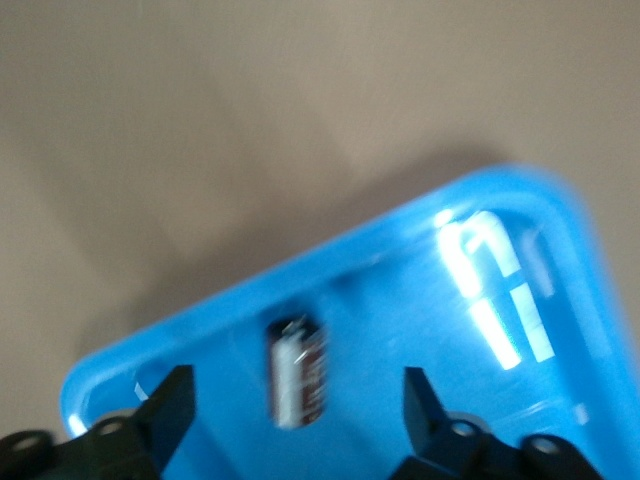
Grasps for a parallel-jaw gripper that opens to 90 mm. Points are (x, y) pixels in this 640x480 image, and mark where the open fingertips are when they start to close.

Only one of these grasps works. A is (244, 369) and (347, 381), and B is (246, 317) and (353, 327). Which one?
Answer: A

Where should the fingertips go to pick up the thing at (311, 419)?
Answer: [[249, 367], [342, 370]]

